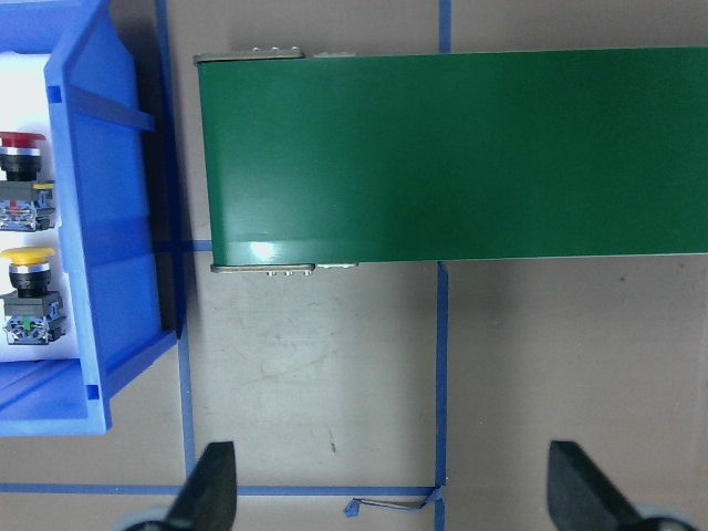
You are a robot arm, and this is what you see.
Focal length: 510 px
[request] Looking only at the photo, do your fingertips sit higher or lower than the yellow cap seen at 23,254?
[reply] lower
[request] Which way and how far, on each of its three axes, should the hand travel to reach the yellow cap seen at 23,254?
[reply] 11.1 inches left / 1.5 inches up / 10.0 inches forward
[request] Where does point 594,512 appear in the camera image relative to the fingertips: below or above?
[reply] below
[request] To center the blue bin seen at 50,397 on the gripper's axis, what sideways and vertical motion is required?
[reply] 9.4 inches left / 2.4 inches down
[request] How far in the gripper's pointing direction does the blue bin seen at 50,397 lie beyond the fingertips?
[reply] ~8.1 inches
